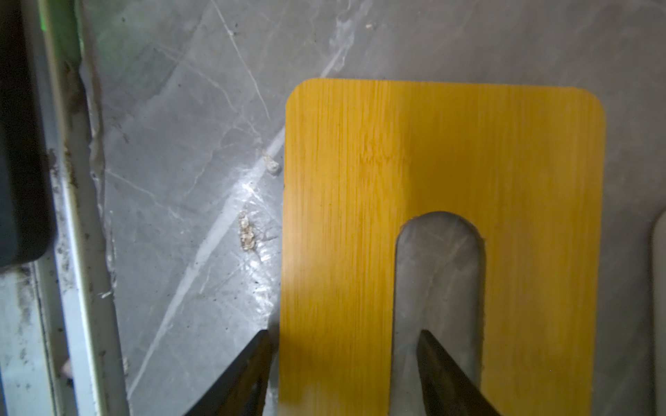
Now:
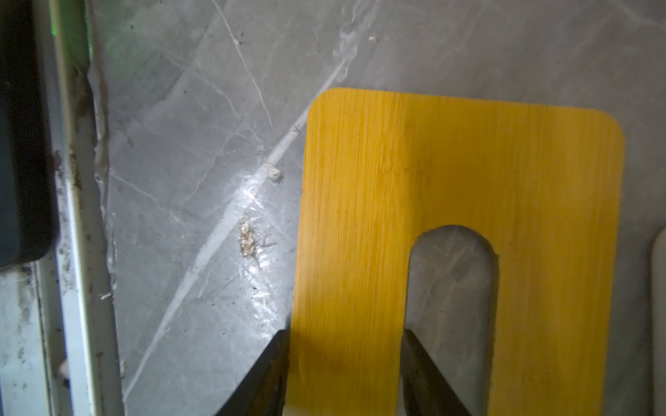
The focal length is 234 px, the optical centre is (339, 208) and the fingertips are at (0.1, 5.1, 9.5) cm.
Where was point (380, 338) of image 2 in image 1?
[369, 329]
